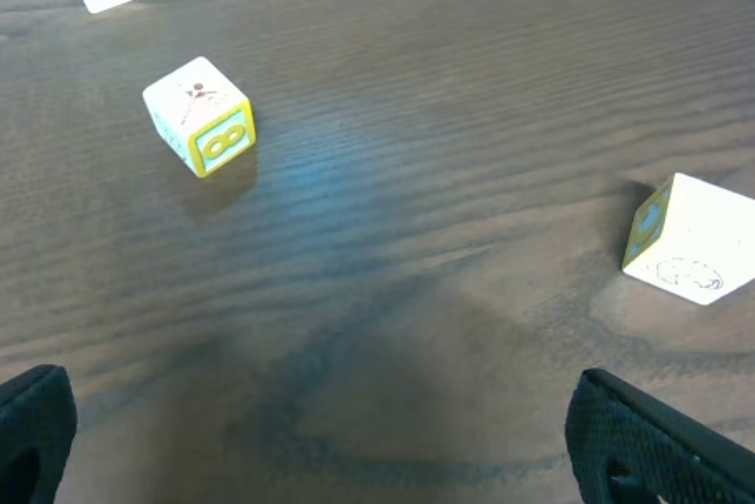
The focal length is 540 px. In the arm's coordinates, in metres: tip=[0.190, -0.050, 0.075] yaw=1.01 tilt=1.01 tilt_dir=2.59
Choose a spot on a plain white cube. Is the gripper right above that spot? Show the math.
Plain white cube: at (695, 240)
Going straight down, the gripper lands at: (316, 458)
Error right in the image ≈ 0.124 m
Error up in the image ≈ 0.062 m
Image right, in the arm's axes = (cos(yaw), sin(yaw)) = (cos(1.01), sin(1.01)) = (0.532, 0.847)
Image up, in the arm's axes = (-sin(yaw), cos(yaw)) = (-0.847, 0.532)
Move = error right × image right + error up × image up = 0.124 × (0.532, 0.847) + 0.062 × (-0.847, 0.532) = (0.013, 0.138) m
Target = tip + move = (0.190, -0.050) + (0.013, 0.138) = (0.203, 0.088) m
Length of the move = √(0.013² + 0.138²) = 0.139 m
Lined up (within 0.02 m)? 0.139 ≥ 0.02, so no
